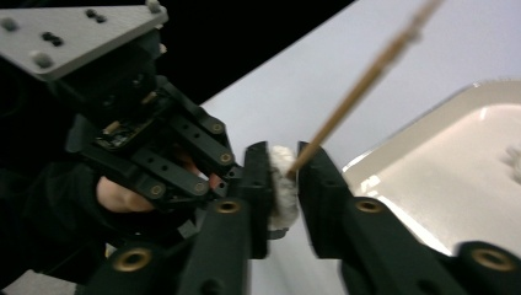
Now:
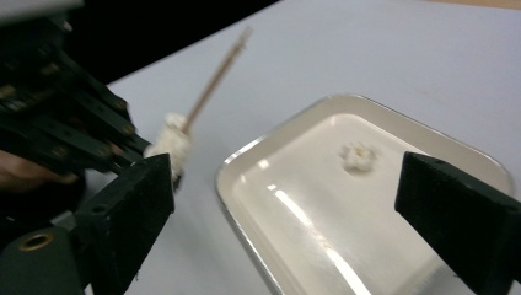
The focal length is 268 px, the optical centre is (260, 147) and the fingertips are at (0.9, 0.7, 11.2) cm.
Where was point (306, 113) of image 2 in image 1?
[441, 110]
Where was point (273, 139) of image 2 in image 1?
[391, 147]
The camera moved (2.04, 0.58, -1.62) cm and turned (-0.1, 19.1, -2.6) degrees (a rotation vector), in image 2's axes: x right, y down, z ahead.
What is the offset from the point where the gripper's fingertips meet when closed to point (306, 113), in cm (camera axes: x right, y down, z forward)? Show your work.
In image 1: (441, 110)
Lens distortion: small
Corrected for the turn = (441, 110) rotated by (0.1, -19.1, 2.6) degrees = (333, 120)
Disparity in x = 333 - 306 = 27 px
Pixels from centre = 333 - 260 = 73 px
Depth = (focal length × move right - pixels from centre × move ahead) / disparity = (268 × 2.04 - 73 × (-1.62)) / 27 = (546.72 - (-118.26)) / 27 = 664.98 / 27 = 24.6 cm
Right of the camera = (x - centre x) × depth / focal length = (306 - 260) × 24.6 / 268 = 4.2 cm
Down from the camera = (y - centre y) × depth / focal length = (113 - 147) × 24.6 / 268 = -3.1 cm
Offset = (right, down, depth) - fingertips = (4.2, -3.1, 24.6) - (0.9, 0.7, 11.2) = (3.3, -3.8, 13.4) cm
Would the fingertips close on that exact spot? no
